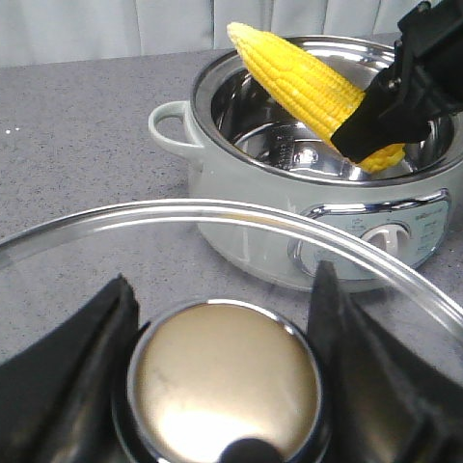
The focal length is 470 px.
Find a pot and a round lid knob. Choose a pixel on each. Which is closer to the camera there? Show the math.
Pot: pixel (349, 198), depth ≈ 31.8 cm
Round lid knob: pixel (225, 371), depth ≈ 9.4 cm
Depths: 9.4 < 31.8
Closer to the camera: round lid knob
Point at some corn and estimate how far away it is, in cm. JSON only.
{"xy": [316, 95], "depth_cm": 37.2}
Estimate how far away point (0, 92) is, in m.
0.655
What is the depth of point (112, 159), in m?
0.548
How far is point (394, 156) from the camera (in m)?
0.368
